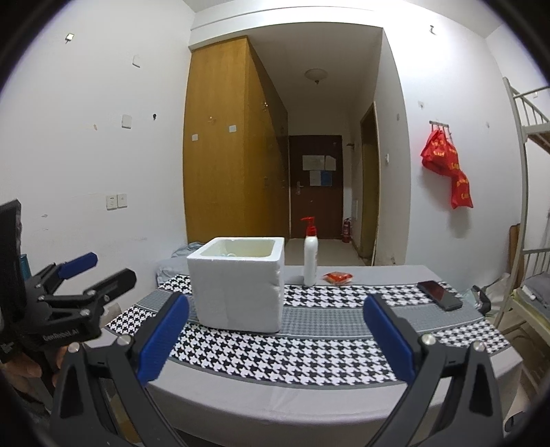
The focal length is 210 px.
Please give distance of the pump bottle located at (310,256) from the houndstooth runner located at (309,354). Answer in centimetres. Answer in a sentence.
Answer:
Between the pump bottle located at (310,256) and the houndstooth runner located at (309,354), the distance is 29.4 centimetres.
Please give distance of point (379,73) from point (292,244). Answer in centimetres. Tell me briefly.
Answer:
Between point (379,73) and point (292,244), the distance is 307.7 centimetres.
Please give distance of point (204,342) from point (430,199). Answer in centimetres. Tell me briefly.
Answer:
Between point (204,342) and point (430,199), the distance is 163.2 centimetres.
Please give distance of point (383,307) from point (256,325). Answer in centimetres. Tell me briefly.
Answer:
Between point (383,307) and point (256,325), the distance is 34.6 centimetres.
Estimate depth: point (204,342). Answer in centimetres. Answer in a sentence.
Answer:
From the look of it, point (204,342) is 35.8 centimetres from the camera.
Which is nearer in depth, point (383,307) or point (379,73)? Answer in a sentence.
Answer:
For point (383,307) versus point (379,73), closer to the camera is point (383,307).
